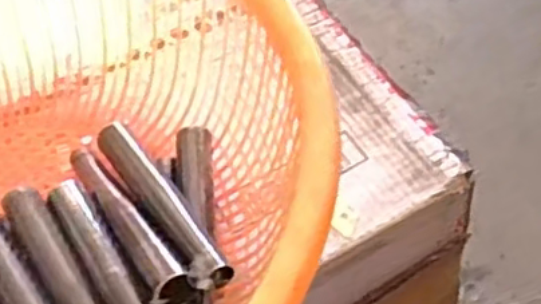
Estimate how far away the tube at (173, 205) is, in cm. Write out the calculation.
Endpoints: (107, 125), (222, 286)
Actual size ~ 11.7 cm
Apparent size = sqrt((222 - 107)**2 + (286 - 125)**2) = 198 px
Focal length ~ 820 px
Depth = focal length * actual size / apparent size = 820 * 11.7 / 198 = 48.5 cm
